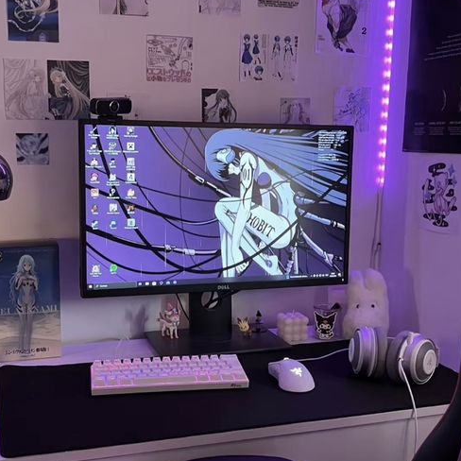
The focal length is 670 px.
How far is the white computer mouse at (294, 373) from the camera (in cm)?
133.0
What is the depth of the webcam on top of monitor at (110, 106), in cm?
146.9
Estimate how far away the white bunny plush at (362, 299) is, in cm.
166.0
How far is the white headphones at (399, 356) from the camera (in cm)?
137.2
